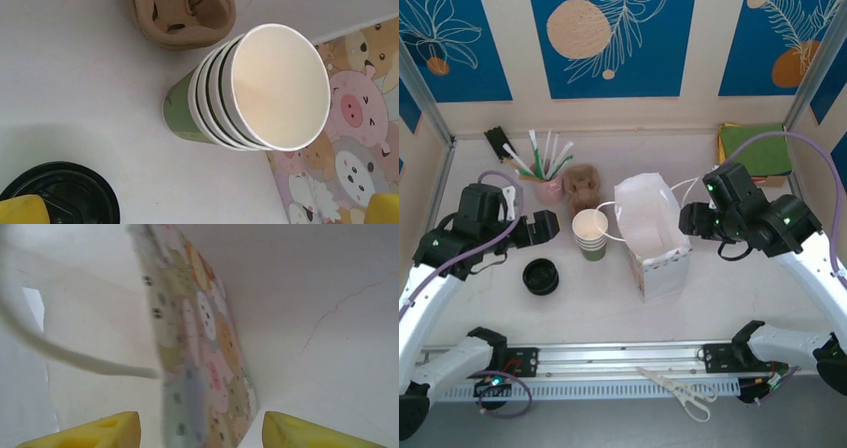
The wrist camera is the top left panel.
### How far do the arm's fingertips sit from the lone round black plastic lid near <70, 219>?
A) 114 mm
B) 358 mm
C) 202 mm
C

### How much approach distance remains between the fingertips and the white paper bag near <395, 125>?
A) 91 mm
B) 128 mm
B

### Tell me which way, left or right, the TCP should go for the white paper bag near <395, 125>.
A) right
B) left
A

